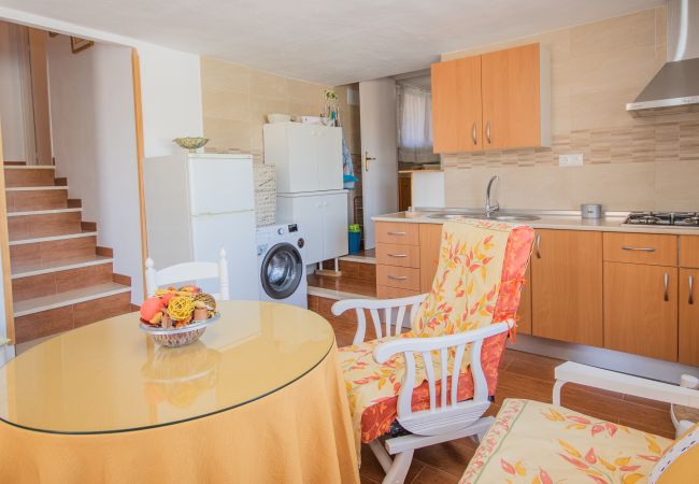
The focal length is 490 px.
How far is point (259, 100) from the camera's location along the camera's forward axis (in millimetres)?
4875

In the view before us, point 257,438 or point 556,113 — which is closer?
point 257,438

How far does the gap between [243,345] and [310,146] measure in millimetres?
3729

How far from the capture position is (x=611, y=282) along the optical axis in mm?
2961

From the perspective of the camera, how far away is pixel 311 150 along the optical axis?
5051mm

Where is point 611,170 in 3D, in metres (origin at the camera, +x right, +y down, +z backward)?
(1.90, -0.52, -3.58)

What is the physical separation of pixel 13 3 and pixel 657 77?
394cm

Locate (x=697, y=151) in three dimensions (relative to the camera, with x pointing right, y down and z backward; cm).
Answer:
(228, -60, -323)

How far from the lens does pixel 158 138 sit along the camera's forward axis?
400 cm

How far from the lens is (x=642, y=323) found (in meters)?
2.87

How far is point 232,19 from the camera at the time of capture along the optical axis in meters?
3.37

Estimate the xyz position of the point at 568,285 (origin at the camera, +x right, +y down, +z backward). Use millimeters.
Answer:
(1392, 277, -3133)

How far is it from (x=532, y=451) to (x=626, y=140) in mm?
2906

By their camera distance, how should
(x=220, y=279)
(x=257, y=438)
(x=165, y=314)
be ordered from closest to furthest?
(x=257, y=438), (x=165, y=314), (x=220, y=279)

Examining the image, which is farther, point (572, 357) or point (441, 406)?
point (572, 357)

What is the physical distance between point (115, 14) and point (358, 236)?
3328mm

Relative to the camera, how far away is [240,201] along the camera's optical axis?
3984 millimetres

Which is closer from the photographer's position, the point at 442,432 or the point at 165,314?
the point at 165,314

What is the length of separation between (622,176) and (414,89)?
12.3 feet

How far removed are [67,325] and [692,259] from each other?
429cm

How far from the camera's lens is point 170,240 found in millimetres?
3799

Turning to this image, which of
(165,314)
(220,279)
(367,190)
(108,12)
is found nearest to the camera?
(165,314)

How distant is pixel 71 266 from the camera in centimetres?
424
